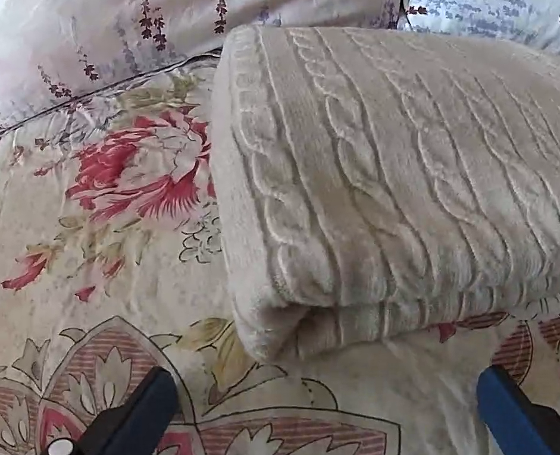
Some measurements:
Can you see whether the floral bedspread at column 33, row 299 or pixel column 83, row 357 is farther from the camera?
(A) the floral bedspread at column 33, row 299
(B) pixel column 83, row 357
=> A
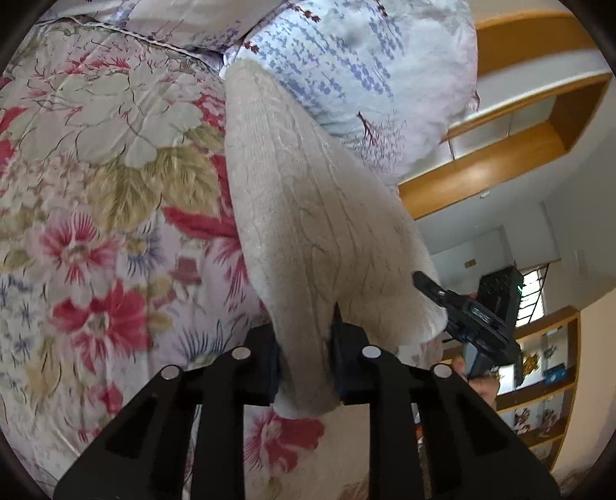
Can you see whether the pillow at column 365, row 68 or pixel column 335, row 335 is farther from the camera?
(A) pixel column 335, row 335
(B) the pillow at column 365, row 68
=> B
